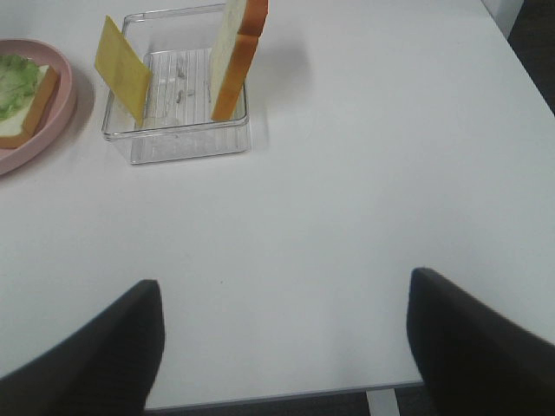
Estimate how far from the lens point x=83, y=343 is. Along the camera's viewing axis, point x=83, y=343 is 0.085 m out.
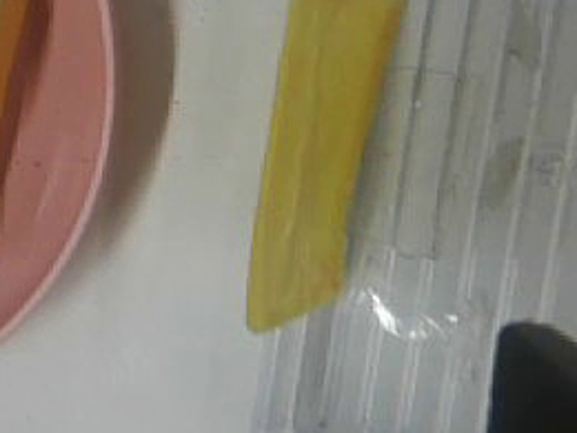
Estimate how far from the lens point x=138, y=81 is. Along the camera's viewing axis, point x=138, y=81 is 0.339 m out.
